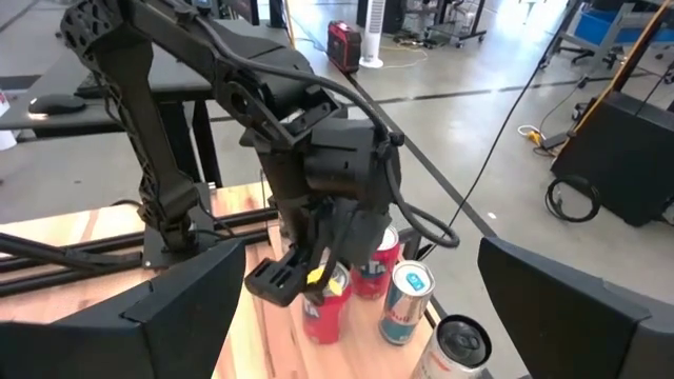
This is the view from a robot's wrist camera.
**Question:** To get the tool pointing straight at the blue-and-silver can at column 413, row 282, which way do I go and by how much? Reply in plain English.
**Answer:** Needs 8.5 centimeters right and 19.5 centimeters down to point at the blue-and-silver can at column 413, row 282.

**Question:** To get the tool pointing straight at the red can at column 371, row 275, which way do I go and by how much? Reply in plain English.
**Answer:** Needs 4.3 centimeters right and 23.3 centimeters down to point at the red can at column 371, row 275.

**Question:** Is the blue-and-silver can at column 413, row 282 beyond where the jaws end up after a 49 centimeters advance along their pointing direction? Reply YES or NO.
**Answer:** NO

